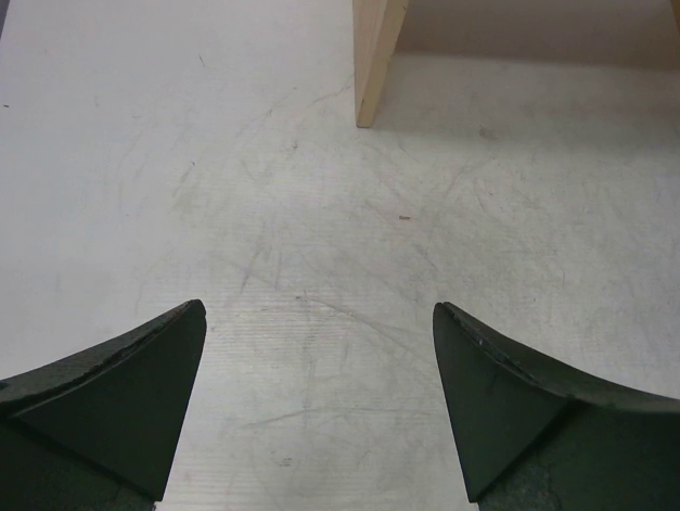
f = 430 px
**Question:** Are the camera and pixel (x=655, y=211) separated by more than 20 centimeters? True or false?
**Answer:** True.

**Question:** what's the real distance pixel (x=80, y=495) to pixel (x=447, y=344)
Report lengths in cm. Digits only.
**Answer:** 9.9

**Question:** farther from camera: pixel (x=80, y=495) than pixel (x=335, y=499)? True or false?
**Answer:** False.

**Question:** Is pixel (x=461, y=446) nearer to the camera than pixel (x=595, y=221), or the other way round?
**Answer:** pixel (x=461, y=446)

**Question:** Find the depth of pixel (x=657, y=101). Report lengths in cm. Digits only.
**Answer:** 46.7

**Question:** In this picture, how far from the camera is pixel (x=447, y=344)? Report lengths in cm. Digits only.
**Answer:** 13.1

**Question:** Distance between pixel (x=595, y=221) and pixel (x=657, y=101) please
Report lengths in cm. Digits only.
**Answer:** 17.4

